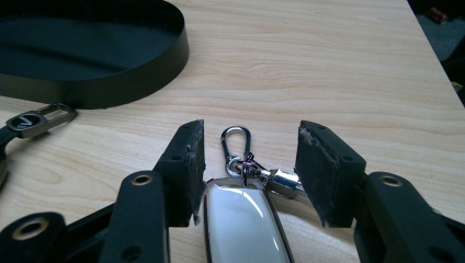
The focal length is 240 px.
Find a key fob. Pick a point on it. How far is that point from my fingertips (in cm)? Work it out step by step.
Where the fingertips would meet: at (250, 145), depth ≈ 11.2 cm
Key fob: at (245, 232), depth ≈ 12.1 cm
Forward = object depth − fingertip depth = 12.1 − 11.2 = 0.9 cm
Right of the fingertips ≈ -0.2 cm
Down from the fingertips ≈ 4.5 cm
Distance = √(forward² + right² + down²) = √(0.9² + (-0.2)² + 4.5²) = 4.6 cm
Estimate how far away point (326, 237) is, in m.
0.131
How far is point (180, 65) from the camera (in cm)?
22.7
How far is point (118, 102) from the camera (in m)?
0.200
